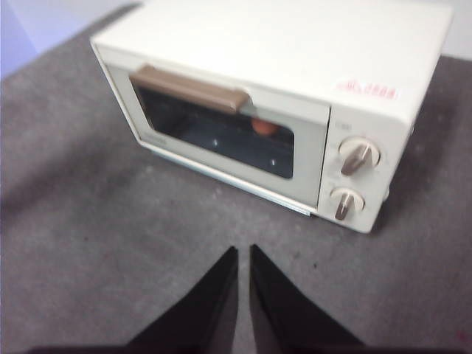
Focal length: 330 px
Quick check: the handle at (203, 94) wider than 10 millimeters?

Yes

Say the depth of the handle at (203, 94). (Unit: millimetres) Number only.

324

